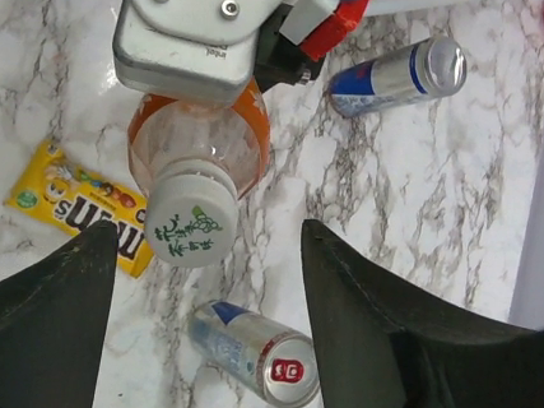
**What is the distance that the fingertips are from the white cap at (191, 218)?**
0.9 centimetres

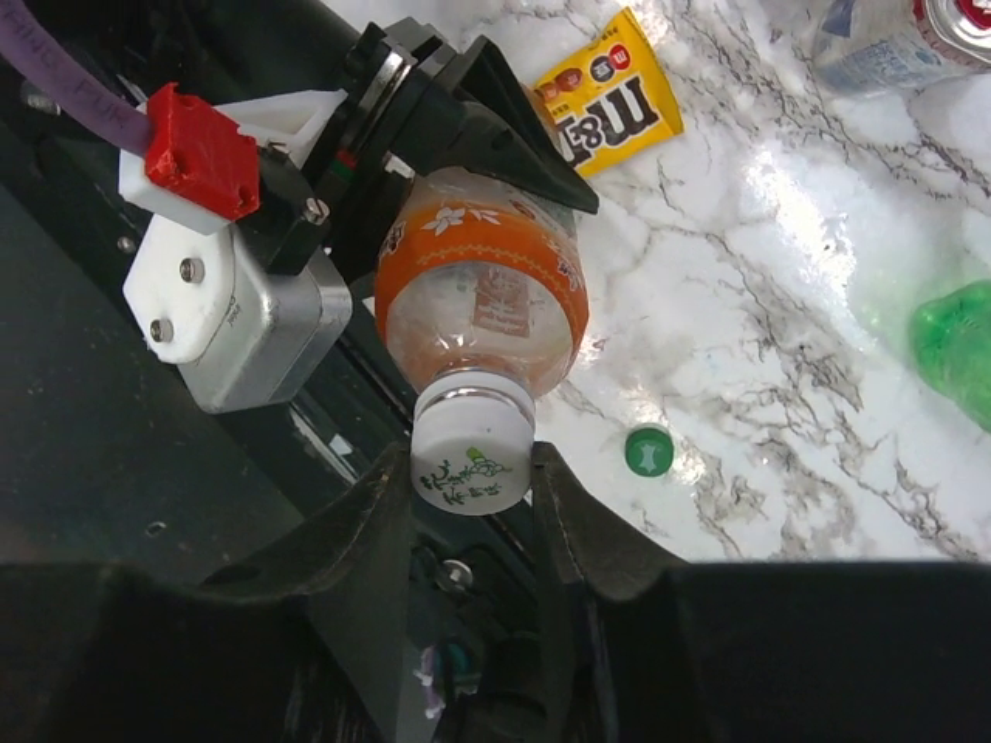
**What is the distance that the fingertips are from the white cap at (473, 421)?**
2.0 centimetres

